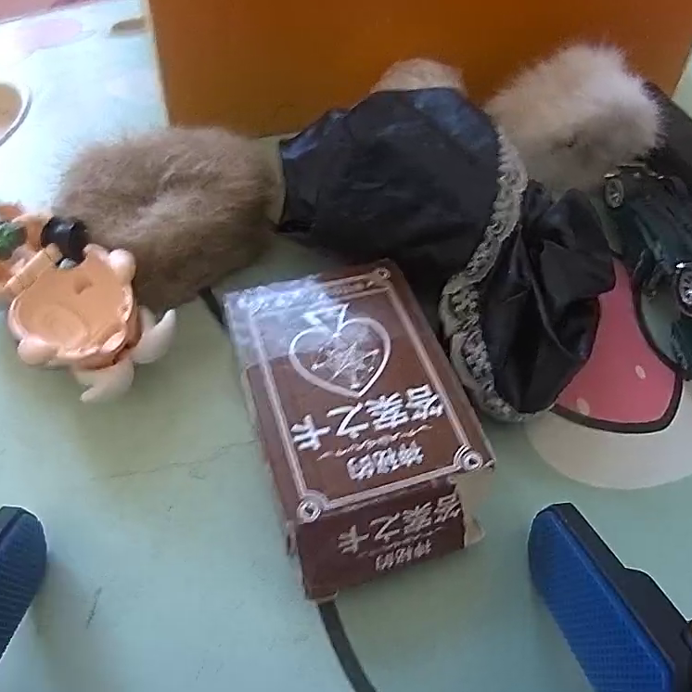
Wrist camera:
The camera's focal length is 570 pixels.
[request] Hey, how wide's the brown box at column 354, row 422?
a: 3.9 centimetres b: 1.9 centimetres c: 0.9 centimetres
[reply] a
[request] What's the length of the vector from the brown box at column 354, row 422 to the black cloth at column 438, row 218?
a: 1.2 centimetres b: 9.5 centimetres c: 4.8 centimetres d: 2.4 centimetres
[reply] c
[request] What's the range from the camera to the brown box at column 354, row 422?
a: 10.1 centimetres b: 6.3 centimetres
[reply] a
